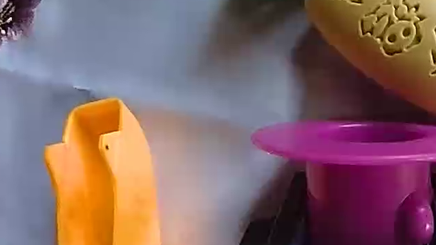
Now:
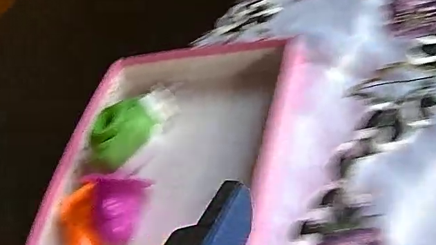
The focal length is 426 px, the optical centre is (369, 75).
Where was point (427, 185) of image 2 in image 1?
out of view
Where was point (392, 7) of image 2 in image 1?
out of view
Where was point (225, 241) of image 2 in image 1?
on the gripper
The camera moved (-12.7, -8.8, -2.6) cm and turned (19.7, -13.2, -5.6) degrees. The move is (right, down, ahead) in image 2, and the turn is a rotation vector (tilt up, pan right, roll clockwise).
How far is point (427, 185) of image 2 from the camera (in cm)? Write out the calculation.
Same point in image 1: out of view, so can't triangulate
Estimated depth: about 23.9 cm
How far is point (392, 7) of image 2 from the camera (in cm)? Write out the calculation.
Same point in image 1: out of view, so can't triangulate
Estimated depth: about 35.7 cm
